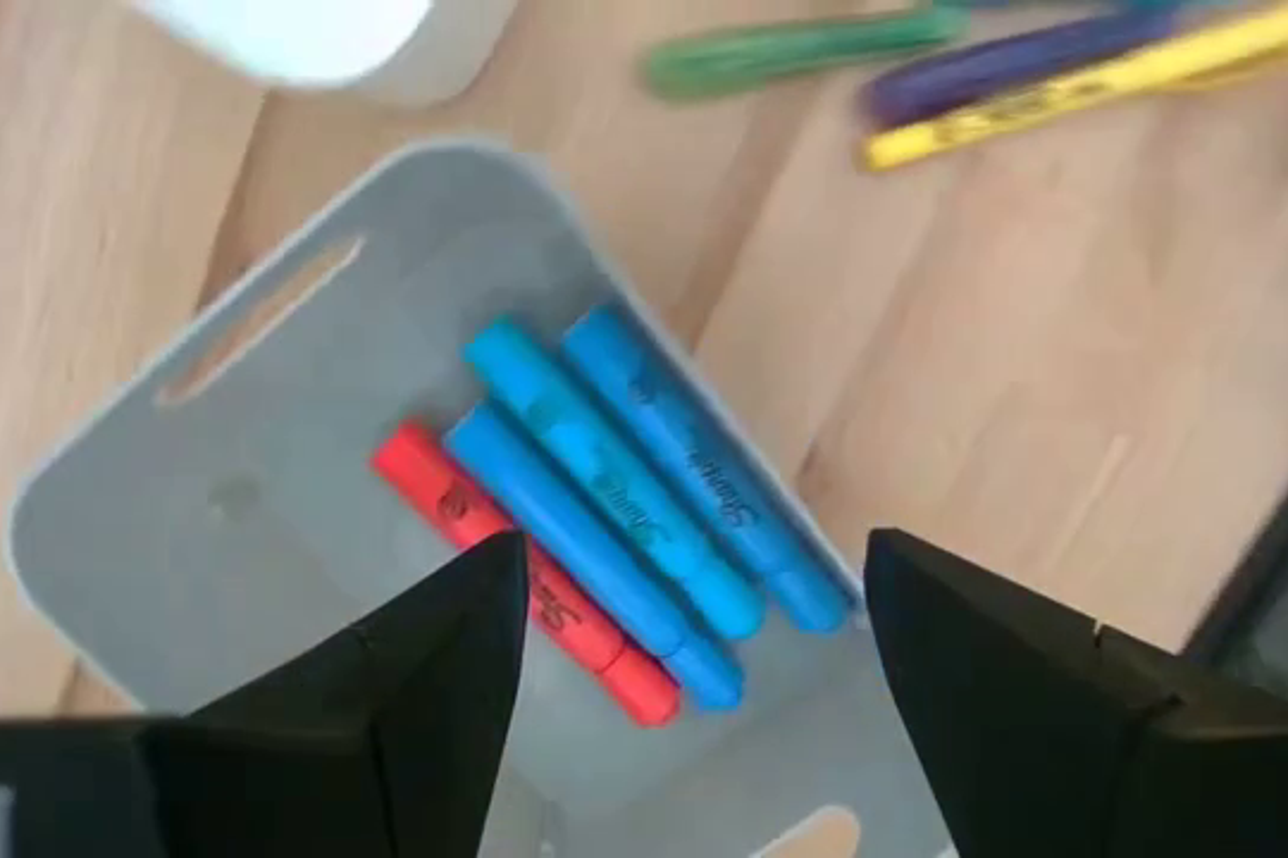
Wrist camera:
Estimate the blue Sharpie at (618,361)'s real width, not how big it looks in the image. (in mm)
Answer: 20 mm or so.
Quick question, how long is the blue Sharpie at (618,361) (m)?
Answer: Maybe 0.115 m.
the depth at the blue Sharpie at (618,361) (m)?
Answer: The camera is 0.209 m from the blue Sharpie at (618,361).
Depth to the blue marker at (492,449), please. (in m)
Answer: The depth is 0.218 m.
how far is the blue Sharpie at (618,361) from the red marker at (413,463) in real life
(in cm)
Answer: Close to 6.6 cm.
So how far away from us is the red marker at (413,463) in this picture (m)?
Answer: Roughly 0.219 m.
